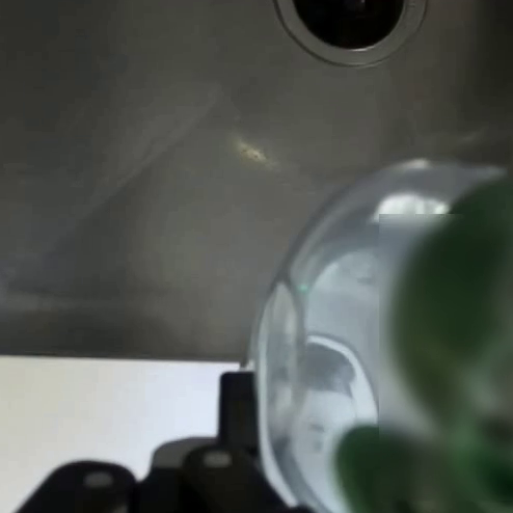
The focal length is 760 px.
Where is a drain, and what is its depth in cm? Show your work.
Position in the image: (351, 8)
Edges: (280, 17), (422, 17)
Span in the image = 422 - 280 = 142 px
Real span ≈ 11.0 cm
Distance from the camera = focal length × real span / span in the image = 760 × 11.0 / 142 = 58.9 cm
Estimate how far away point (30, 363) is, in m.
0.36
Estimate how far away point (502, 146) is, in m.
0.58
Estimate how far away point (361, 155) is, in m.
0.57
